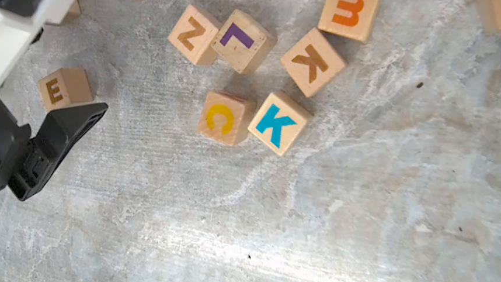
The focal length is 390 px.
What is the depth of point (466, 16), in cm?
23.7
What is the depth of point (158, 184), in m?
0.34
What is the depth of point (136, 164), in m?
0.34
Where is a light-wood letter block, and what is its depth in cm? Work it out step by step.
Position in the image: (281, 120)
Opposite edges: (263, 143), (294, 102)
Size in pixels = sqrt((294 - 263)^2 + (143 - 102)^2) = 51 px
True size ≈ 3.2 cm
Distance = focal length * true size / size in pixels = 390 * 3.2 / 51 = 24.5 cm
